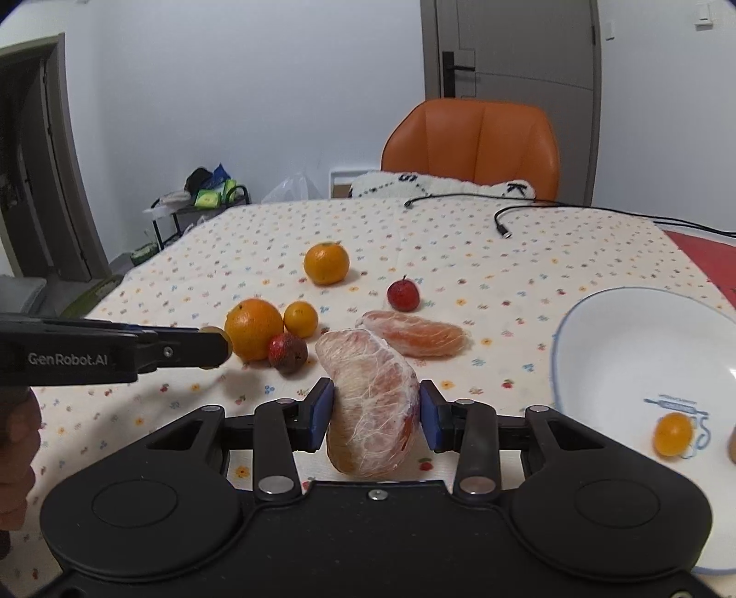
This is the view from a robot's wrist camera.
the large peeled pomelo segment located at <370, 405>/the white bowl located at <598, 331> closer to camera: the large peeled pomelo segment
the dark red fruit located at <288, 353> or the tangerine located at <326, 263> in front: the dark red fruit
greater camera distance (the large orange located at <253, 334>, the spot at <442, 254>): the spot at <442, 254>
estimated depth of the spot at <408, 305>: 10.1 inches
measured depth of the spot at <545, 45>: 44.7 inches
the spot at <277, 469> z-depth: 2.4 inches
3D distance between the tangerine located at <326, 263> and the dark red fruit located at <288, 353>: 4.2 inches
